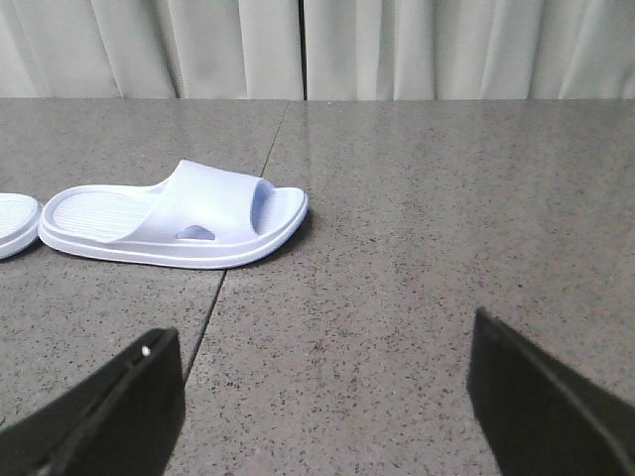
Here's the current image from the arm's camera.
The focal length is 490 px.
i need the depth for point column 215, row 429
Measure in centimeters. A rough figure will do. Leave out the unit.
29
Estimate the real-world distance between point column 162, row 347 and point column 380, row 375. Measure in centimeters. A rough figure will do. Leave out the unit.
24
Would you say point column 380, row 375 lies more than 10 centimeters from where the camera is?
yes
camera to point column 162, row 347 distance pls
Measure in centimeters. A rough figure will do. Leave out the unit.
10
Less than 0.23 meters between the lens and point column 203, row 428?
no
